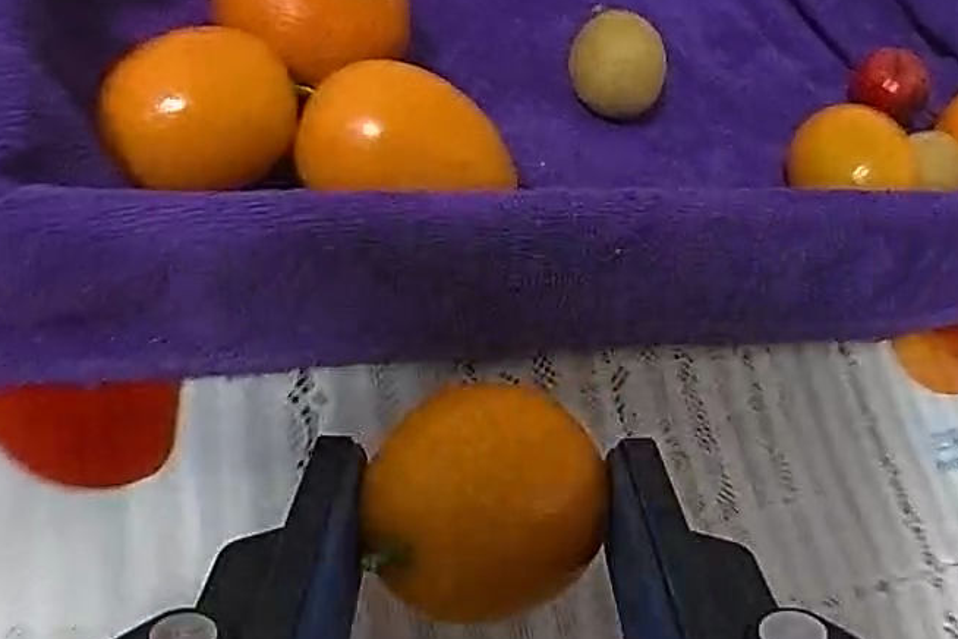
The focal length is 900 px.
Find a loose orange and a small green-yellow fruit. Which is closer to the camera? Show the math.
Loose orange: at (482, 501), depth: about 10.3 cm
Small green-yellow fruit: at (617, 65), depth: about 20.4 cm
Depths: 10.3 < 20.4
Answer: loose orange
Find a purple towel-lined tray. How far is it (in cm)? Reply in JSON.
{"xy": [498, 267], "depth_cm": 14.7}
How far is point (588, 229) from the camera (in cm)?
14.9
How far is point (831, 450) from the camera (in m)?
0.180
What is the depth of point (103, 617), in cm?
11.7
